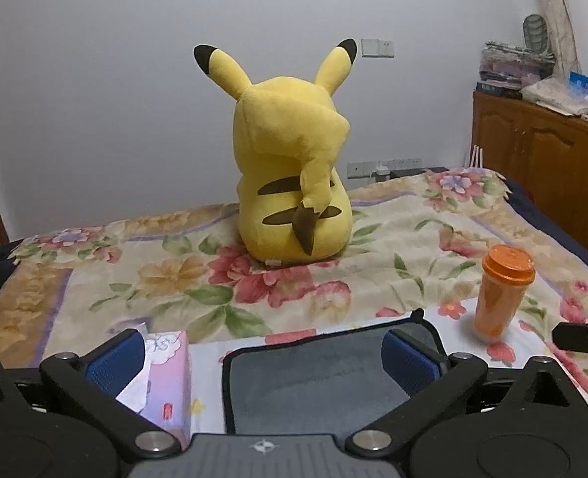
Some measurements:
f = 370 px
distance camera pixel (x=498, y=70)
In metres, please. Somewhere near 1.540 metres.
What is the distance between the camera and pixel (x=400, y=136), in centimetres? Depth: 180.0 centimetres.
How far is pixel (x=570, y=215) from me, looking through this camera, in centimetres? Depth: 124.9 centimetres.
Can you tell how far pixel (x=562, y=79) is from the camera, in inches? The camera is 52.1 inches from pixel (x=562, y=79).
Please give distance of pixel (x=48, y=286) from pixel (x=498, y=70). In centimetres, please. I get 205.4 centimetres.
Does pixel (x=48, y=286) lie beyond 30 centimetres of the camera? Yes.
